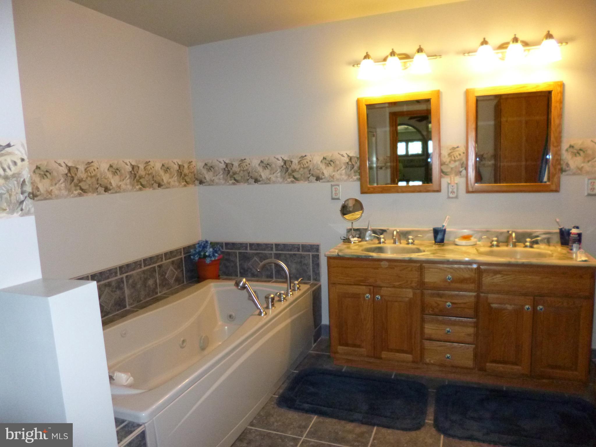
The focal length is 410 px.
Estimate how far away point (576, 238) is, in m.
2.371
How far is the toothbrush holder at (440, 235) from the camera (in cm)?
290.4
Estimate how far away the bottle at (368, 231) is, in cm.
310.9
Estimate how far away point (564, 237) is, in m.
2.603
